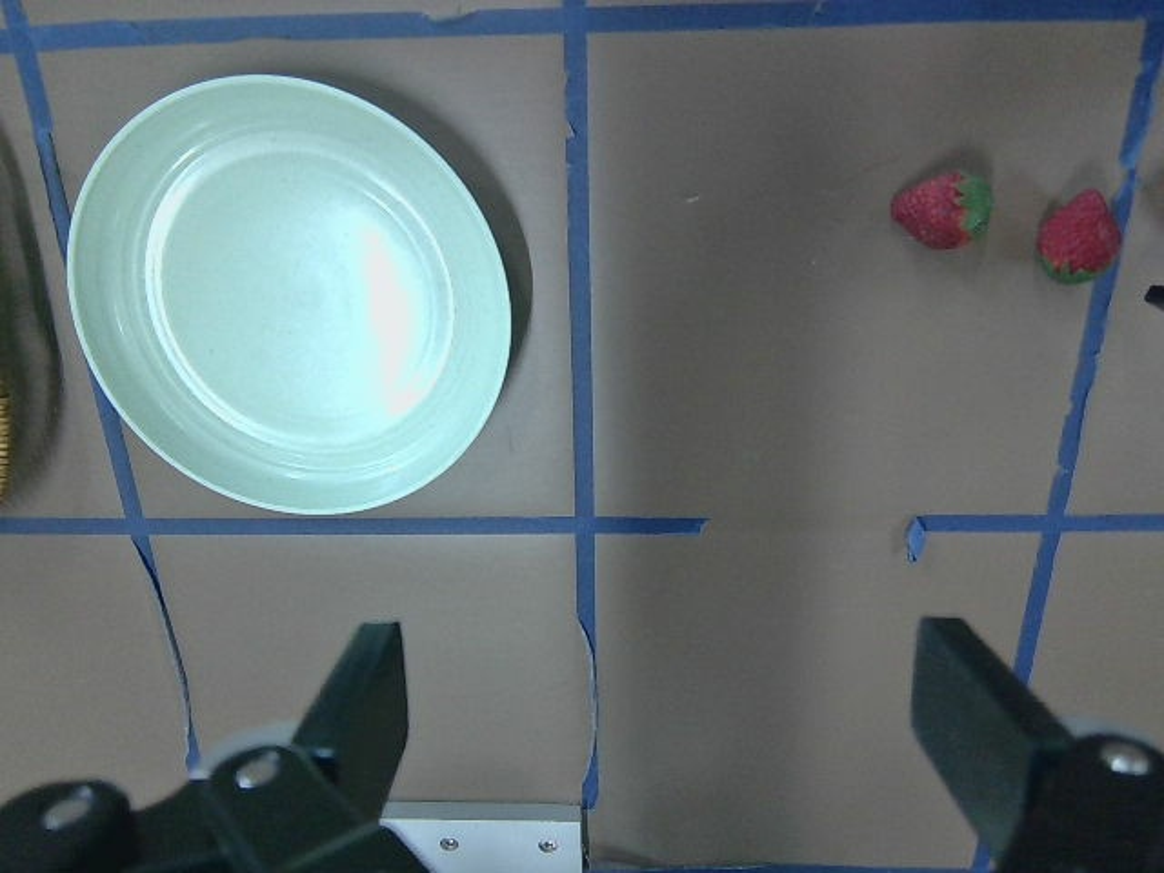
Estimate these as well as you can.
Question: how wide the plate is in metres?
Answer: 0.196 meters

